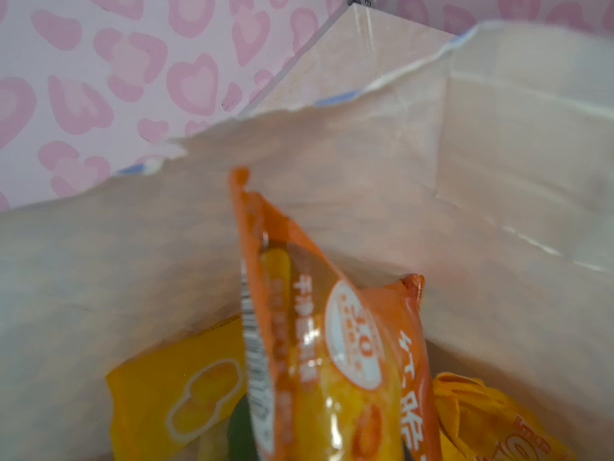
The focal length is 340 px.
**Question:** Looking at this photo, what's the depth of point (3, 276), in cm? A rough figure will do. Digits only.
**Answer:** 10

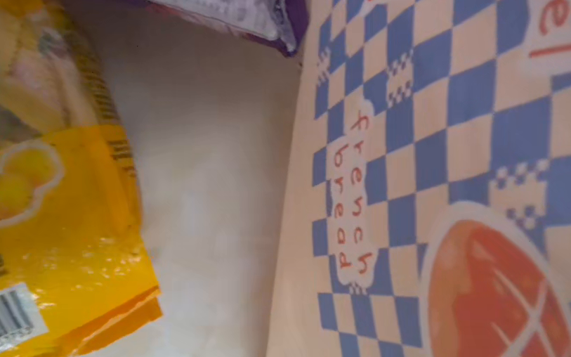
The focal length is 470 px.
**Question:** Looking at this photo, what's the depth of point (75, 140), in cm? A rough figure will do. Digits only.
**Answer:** 18

